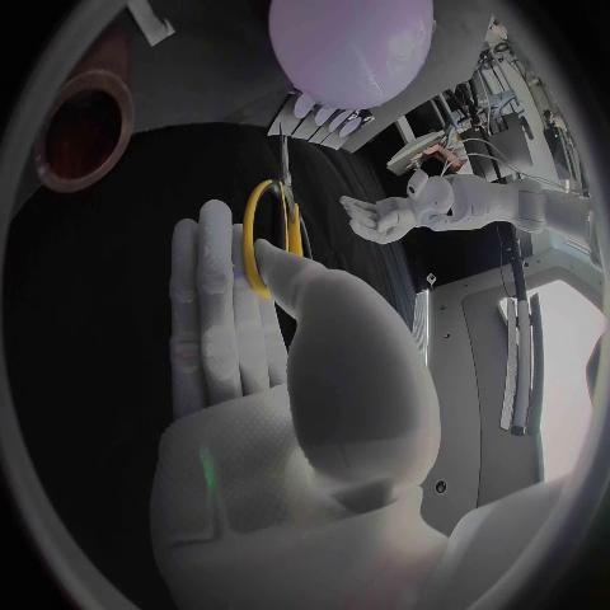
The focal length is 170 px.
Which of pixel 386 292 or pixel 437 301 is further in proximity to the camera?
pixel 437 301

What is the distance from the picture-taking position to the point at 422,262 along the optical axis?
2.440 m

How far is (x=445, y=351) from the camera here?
1473 mm

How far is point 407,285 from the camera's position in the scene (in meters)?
2.280

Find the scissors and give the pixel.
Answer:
(270, 235)

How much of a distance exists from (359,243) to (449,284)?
2.188m

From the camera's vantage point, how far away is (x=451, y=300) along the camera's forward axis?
191.5 cm

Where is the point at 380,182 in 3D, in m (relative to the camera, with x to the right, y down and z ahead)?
(1.303, -1.591, 2.372)

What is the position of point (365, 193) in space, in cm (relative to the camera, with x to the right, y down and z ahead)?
(71.9, -98.4, 169.4)

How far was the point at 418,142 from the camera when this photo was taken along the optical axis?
101.2 cm

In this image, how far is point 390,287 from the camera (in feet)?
5.479

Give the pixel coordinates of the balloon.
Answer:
(350, 46)

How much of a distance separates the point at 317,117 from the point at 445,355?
206.5 cm

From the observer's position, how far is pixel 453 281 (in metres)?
2.150

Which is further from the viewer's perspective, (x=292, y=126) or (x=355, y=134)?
(x=355, y=134)

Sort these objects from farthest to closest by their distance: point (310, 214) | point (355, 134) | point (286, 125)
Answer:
point (310, 214), point (355, 134), point (286, 125)

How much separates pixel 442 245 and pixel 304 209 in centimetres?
256.3

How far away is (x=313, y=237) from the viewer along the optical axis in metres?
0.900

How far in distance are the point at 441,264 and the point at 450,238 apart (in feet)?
1.267

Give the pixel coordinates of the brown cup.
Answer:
(83, 127)
